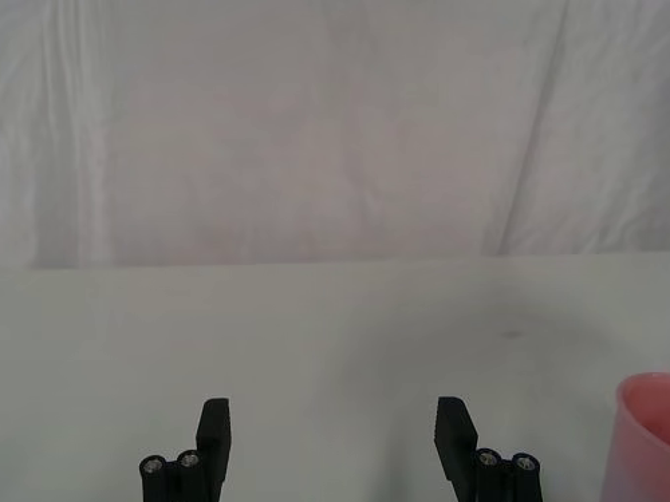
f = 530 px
> Which is more close to camera, point [425, 190] or point [89, 367]?
point [89, 367]
> Let me check the distance from point [231, 387] to point [89, 367]. (Unit: cm) Just the number.
11.5
> What's the camera's distance to point [145, 375] (cm)? Just the number.
39.9
> Which is farther away in this picture, point [621, 158] or point [231, 387]?
point [621, 158]
> Given 77 cm, is point [133, 158] nearer the camera than that? Answer yes or no.
yes
> What's the camera depth reading for point [481, 44] (cm)? Just the number.
55.5
